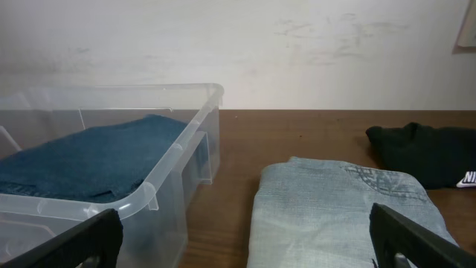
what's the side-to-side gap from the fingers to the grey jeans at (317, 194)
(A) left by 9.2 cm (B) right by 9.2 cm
(B) right by 9.2 cm
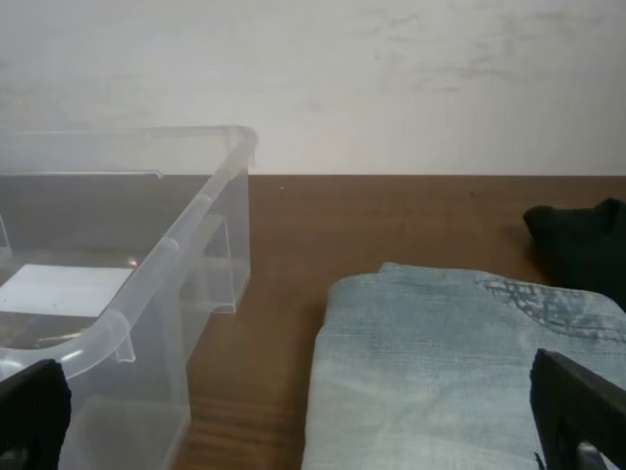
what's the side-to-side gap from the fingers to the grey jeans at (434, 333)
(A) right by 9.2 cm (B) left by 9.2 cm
(A) right by 9.2 cm
